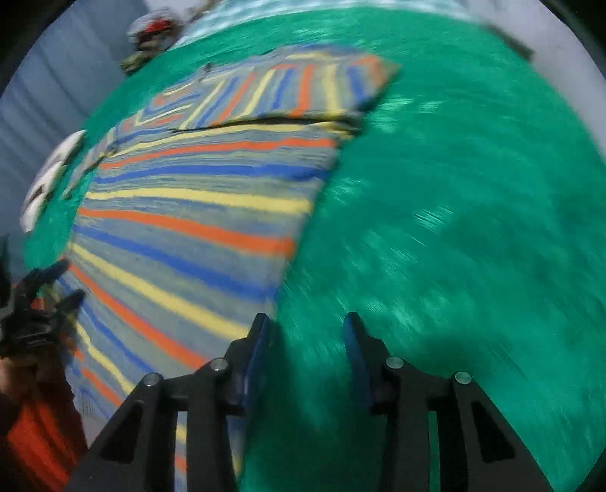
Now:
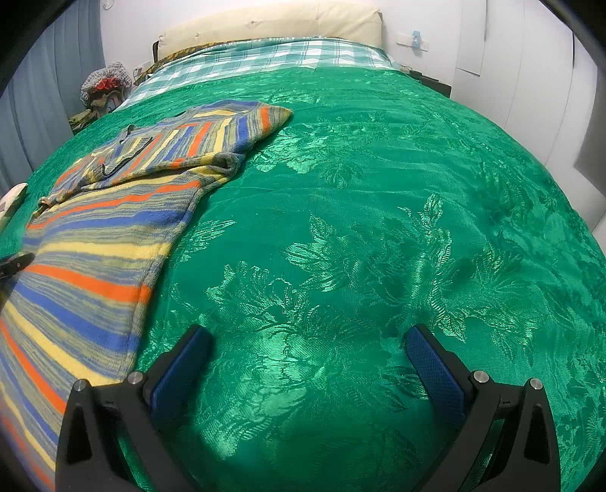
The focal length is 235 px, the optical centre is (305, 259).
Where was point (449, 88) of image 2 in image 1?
[533, 52]
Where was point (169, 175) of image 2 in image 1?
[286, 124]
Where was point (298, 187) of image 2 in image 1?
[423, 157]
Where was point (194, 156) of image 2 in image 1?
[313, 108]
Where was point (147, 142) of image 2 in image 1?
[238, 82]
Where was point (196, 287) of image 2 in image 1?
[341, 244]
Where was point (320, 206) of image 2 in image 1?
[445, 182]
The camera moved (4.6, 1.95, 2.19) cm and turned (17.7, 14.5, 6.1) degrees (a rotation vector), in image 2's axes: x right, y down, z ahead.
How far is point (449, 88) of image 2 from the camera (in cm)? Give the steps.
Same point in image 1: (533, 52)
Lens distortion: too large to triangulate
Estimated depth ≈ 104.8 cm
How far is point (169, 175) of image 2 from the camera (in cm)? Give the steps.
Same point in image 1: (286, 124)
Lens distortion: too large to triangulate
Estimated depth ≈ 17.3 cm
